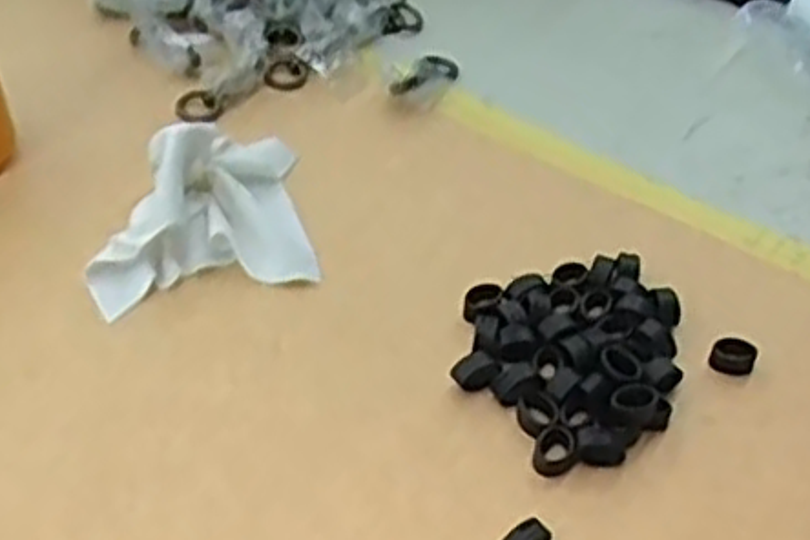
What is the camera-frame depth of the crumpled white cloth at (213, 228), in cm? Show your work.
Edges: (85, 269), (320, 269)
Real span across the view ≈ 10.9 cm
Span in the image = 320 - 85 = 235 px
Focal length ≈ 1100 px
Distance from the camera = focal length * real span / span in the image = 1100 * 10.9 / 235 = 51.0 cm
